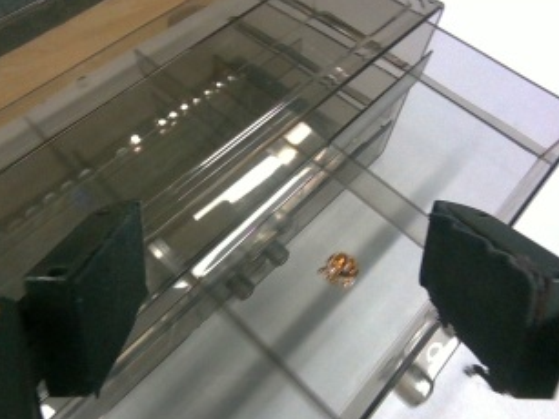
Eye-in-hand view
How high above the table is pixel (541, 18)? 0.00 m.
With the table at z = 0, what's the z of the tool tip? 0.11 m.
